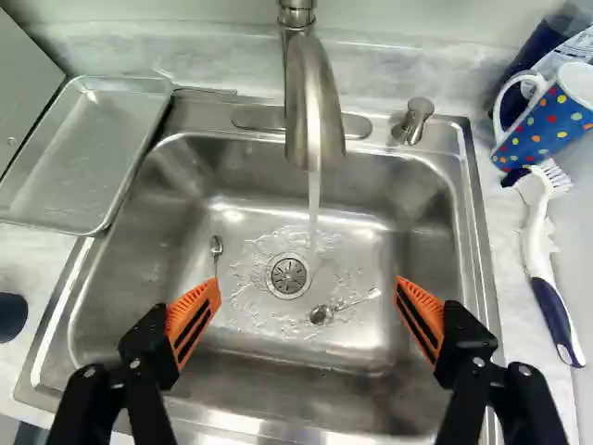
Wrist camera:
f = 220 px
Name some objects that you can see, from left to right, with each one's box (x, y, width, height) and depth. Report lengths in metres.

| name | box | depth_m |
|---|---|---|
| metal baking tray | [0, 76, 172, 159] | 0.382 |
| stainless steel sink | [16, 91, 483, 353] | 0.485 |
| metal spoon | [210, 235, 13, 42] | 0.546 |
| sink drain strainer | [266, 253, 44, 46] | 0.540 |
| metal faucet | [278, 0, 68, 171] | 0.171 |
| metal faucet | [391, 97, 44, 49] | 0.377 |
| white and blue brush | [505, 159, 81, 209] | 0.312 |

